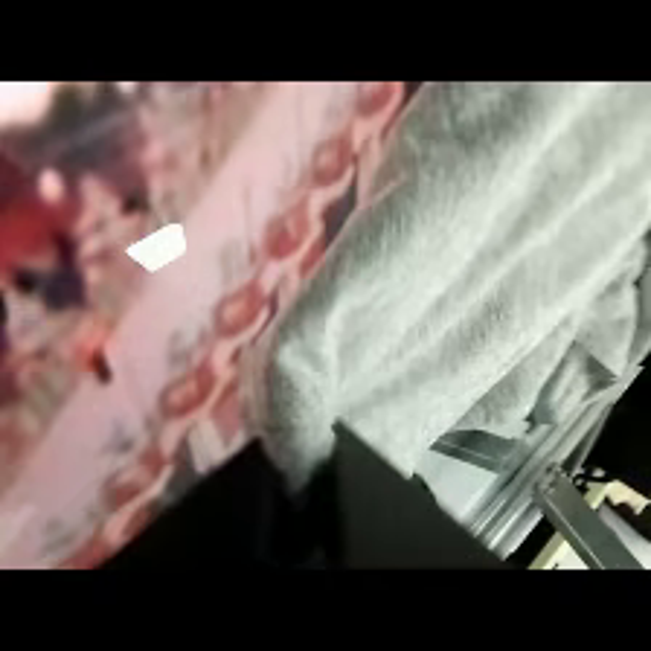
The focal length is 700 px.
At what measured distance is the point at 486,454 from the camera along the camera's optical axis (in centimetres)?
47.4

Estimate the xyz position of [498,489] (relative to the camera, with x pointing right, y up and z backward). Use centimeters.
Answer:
(15.1, -11.9, -54.2)

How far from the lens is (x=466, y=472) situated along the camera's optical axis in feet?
1.51

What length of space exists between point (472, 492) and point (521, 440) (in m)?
0.07

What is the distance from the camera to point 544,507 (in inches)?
21.95

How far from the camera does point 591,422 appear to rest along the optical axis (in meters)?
0.61

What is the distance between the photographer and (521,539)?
2.284 ft

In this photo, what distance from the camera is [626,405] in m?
0.65

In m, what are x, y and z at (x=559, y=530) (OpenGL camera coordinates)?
(0.202, -0.153, -0.550)

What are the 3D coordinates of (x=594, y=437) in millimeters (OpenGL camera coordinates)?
(277, -96, -665)

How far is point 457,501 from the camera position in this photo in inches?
18.37

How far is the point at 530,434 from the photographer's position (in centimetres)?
52.3

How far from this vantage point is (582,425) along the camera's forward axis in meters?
0.60
